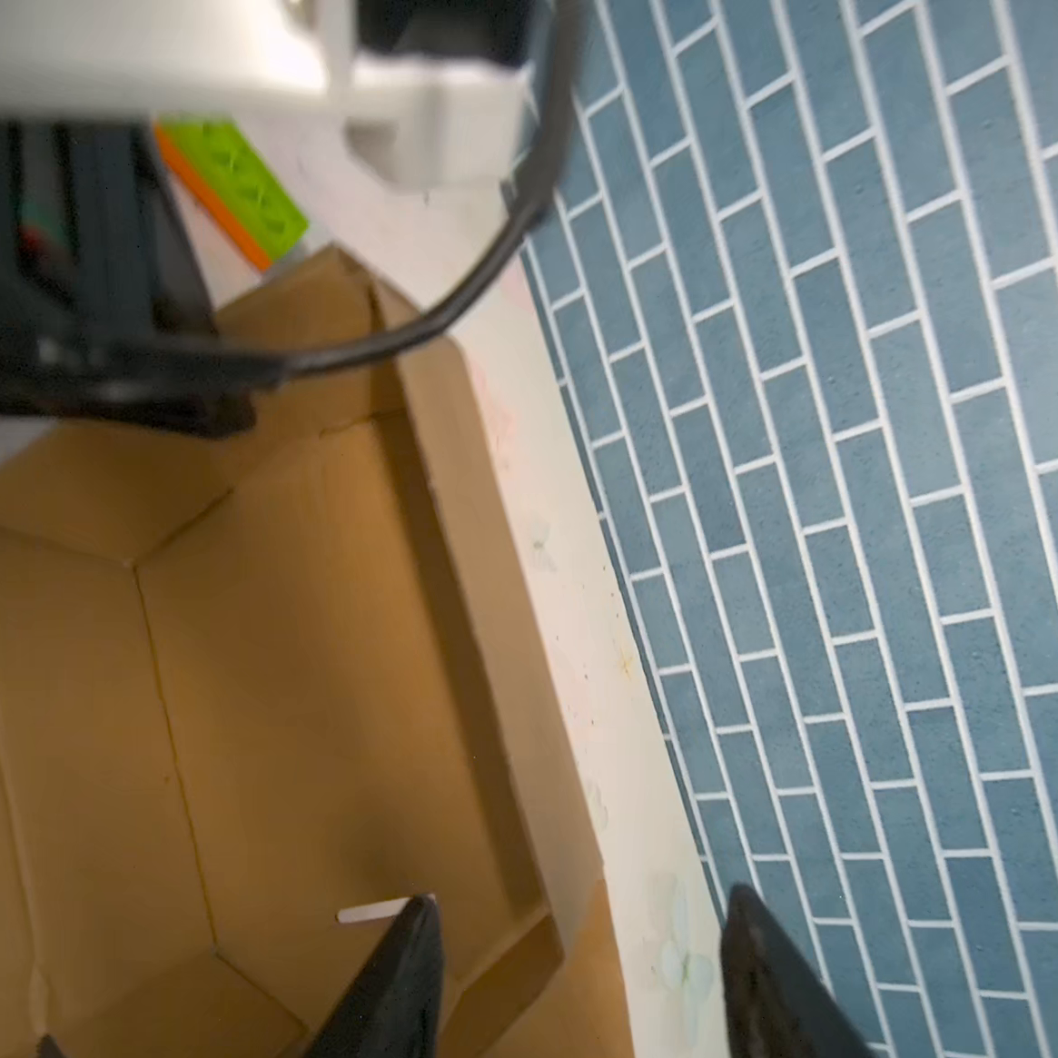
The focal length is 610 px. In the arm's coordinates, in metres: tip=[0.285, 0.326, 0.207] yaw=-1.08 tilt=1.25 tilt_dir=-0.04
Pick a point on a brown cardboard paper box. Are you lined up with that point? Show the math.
Brown cardboard paper box: at (131, 720)
Going straight down, the gripper lands at: (45, 928)
Error right in the image ≈ 0.006 m
Error up in the image ≈ 0.060 m
Image right, in the arm's axes = (cos(yaw), sin(yaw)) = (cos(-1.08), sin(-1.08)) = (0.471, -0.882)
Image up, in the arm's axes = (-sin(yaw), cos(yaw)) = (0.882, 0.471)
Move = error right × image right + error up × image up = 0.006 × (0.471, -0.882) + 0.060 × (0.882, 0.471) = (0.056, 0.023) m
Goal = tip + move = (0.285, 0.326) + (0.056, 0.023) = (0.341, 0.349) m
Length of the move = √(0.056² + 0.023²) = 0.061 m
Lined up (within 0.02 m)? 0.061 ≥ 0.02, so no
